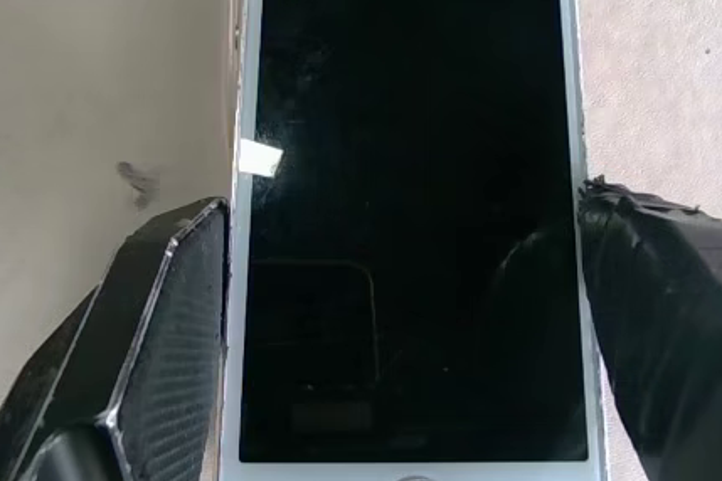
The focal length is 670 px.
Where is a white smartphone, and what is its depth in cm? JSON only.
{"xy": [409, 409], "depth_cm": 9.2}
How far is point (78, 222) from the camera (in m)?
0.107
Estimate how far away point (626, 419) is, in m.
0.085
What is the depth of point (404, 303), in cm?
9.6
